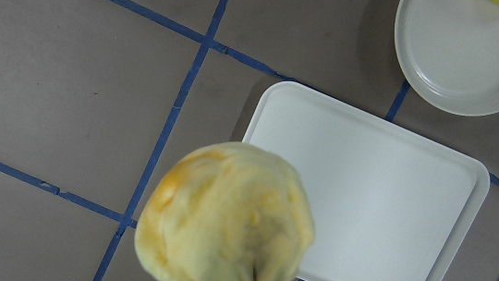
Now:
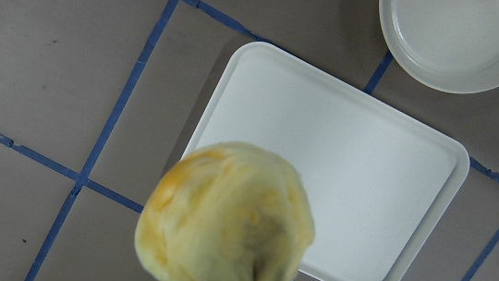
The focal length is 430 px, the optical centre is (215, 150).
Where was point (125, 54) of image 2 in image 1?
[161, 101]
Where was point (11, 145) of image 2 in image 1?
[58, 193]
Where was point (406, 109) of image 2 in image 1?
[426, 133]
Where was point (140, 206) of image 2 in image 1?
hidden
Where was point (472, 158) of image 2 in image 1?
[492, 174]
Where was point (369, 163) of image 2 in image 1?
[395, 185]
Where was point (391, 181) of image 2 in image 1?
[417, 201]
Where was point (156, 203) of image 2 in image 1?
moved
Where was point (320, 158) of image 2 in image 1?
[349, 184]
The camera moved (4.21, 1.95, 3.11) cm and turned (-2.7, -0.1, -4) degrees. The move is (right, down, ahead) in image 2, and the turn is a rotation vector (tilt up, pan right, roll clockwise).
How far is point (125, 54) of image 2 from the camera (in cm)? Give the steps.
Match in image 1: (161, 101)
Lens distortion: small
With the camera's turn undone = (161, 101) rotated by (2.7, 0.1, 4) degrees = (166, 77)
Disparity in x = 166 - 125 = 41 px
Pixels from centre = 166 - 215 = -49 px
Depth = (focal length · move right - pixels from centre · move ahead) / disparity = (430 · 4.21 - (-49) · 3.11) / 41 = (1810.3 - (-152.39)) / 41 = 1962.69 / 41 = 47.9 cm
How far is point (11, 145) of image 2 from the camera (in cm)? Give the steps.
Match in image 1: (58, 193)
Lens distortion: small
With the camera's turn undone = (58, 193) rotated by (2.7, 0.1, 4) degrees = (57, 162)
Disparity in x = 57 - 11 = 46 px
Pixels from centre = 57 - 215 = -158 px
Depth = (focal length · move right - pixels from centre · move ahead) / disparity = (430 · 4.21 - (-158) · 3.11) / 46 = (1810.3 - (-491.38)) / 46 = 2301.68 / 46 = 50.0 cm
